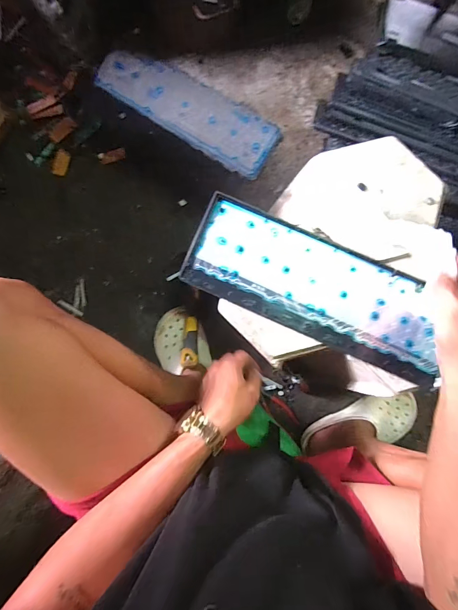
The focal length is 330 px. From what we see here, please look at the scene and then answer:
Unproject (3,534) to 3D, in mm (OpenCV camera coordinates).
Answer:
(-410, 419, 597)

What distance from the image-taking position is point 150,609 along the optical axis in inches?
8.54

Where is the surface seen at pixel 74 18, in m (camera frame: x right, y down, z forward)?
(-0.327, -0.606, 0.693)

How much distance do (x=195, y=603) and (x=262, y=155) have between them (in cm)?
76.6

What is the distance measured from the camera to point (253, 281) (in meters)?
0.494

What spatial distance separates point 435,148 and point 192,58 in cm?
58.8

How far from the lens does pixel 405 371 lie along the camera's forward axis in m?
0.484

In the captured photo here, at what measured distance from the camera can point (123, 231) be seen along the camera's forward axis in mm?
744

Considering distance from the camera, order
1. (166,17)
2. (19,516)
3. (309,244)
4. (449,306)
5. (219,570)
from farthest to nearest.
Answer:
(166,17)
(19,516)
(309,244)
(449,306)
(219,570)

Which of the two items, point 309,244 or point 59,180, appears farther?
point 59,180

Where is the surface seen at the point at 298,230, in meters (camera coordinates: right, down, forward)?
(0.105, -0.112, 0.491)

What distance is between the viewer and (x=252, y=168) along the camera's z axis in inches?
29.44

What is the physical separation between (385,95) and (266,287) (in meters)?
0.524

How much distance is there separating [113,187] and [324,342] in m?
0.578

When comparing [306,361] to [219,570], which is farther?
[306,361]

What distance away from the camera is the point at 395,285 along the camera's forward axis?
48.3cm

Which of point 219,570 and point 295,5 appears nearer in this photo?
point 219,570

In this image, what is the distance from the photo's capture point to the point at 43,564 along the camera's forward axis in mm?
307

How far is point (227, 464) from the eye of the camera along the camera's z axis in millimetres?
406

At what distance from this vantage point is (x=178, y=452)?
377 millimetres

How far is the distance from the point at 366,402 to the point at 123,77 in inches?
35.00

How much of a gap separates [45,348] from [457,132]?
33.21 inches

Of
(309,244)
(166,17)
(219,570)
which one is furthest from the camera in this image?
(166,17)
